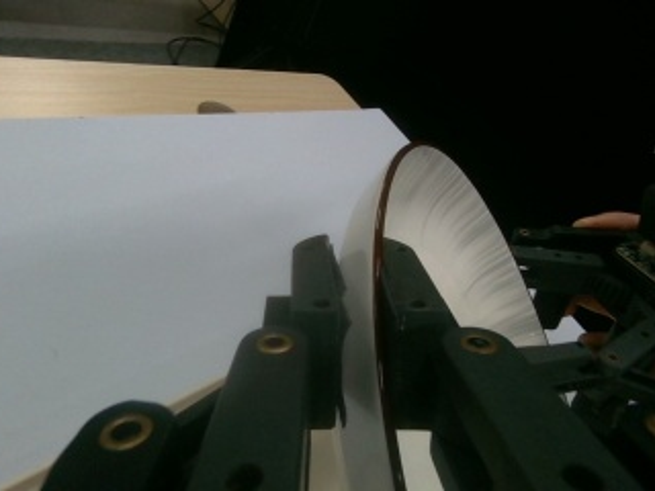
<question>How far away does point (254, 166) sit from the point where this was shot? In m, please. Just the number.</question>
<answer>0.409</answer>
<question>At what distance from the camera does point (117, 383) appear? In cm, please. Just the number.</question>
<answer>23.5</answer>
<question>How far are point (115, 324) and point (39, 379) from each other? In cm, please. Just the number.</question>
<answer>4.8</answer>
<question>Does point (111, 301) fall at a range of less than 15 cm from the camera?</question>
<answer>No</answer>
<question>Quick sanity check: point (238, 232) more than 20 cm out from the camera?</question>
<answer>Yes</answer>
